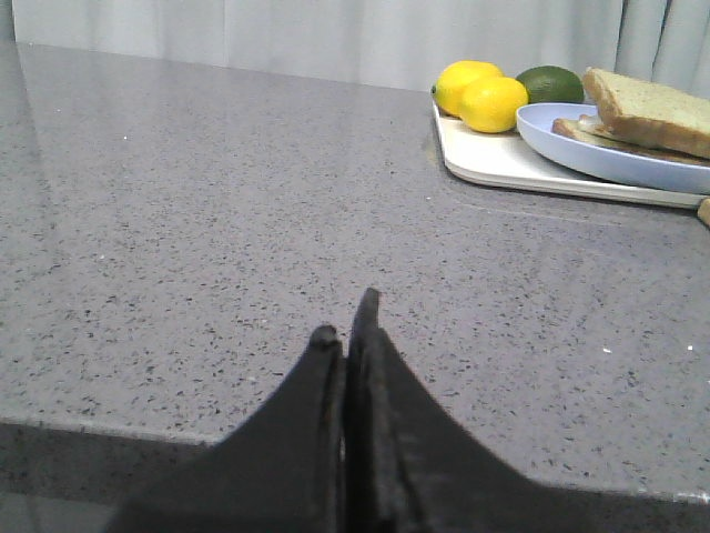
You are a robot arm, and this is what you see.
closer one (the spot at <599, 173>, the spot at <402, 294>): the spot at <402, 294>
camera depth of the spot at <643, 330>: 28 cm
the spot at <263, 86> observed depth: 69 cm
camera range to the spot at <531, 295>: 29 cm
less depth (the spot at <140, 237> vs the spot at <348, 191>): the spot at <140, 237>
